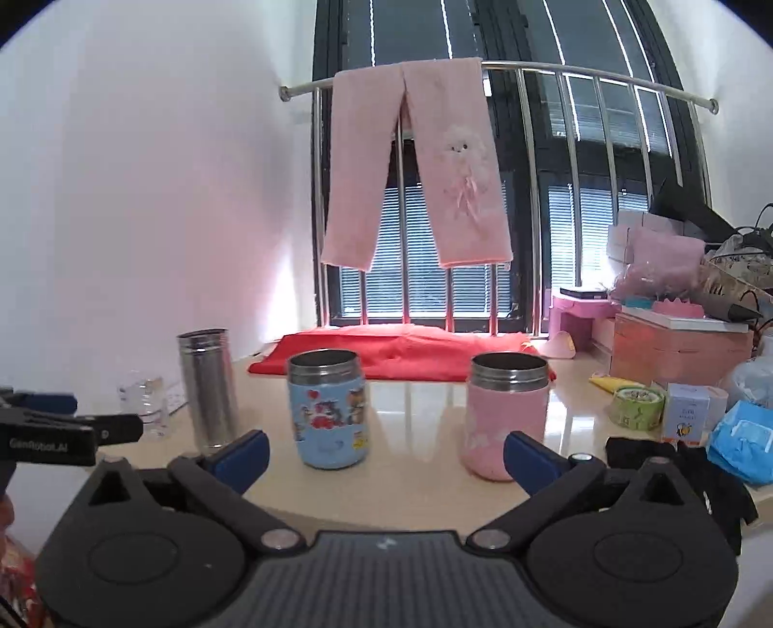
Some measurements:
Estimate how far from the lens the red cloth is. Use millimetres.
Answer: Approximately 827 mm.
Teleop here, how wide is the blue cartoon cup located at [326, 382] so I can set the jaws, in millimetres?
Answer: Approximately 79 mm.
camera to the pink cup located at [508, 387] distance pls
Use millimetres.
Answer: Approximately 306 mm.
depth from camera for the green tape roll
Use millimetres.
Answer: Approximately 395 mm.
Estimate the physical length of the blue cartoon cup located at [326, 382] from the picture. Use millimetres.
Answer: Approximately 134 mm.
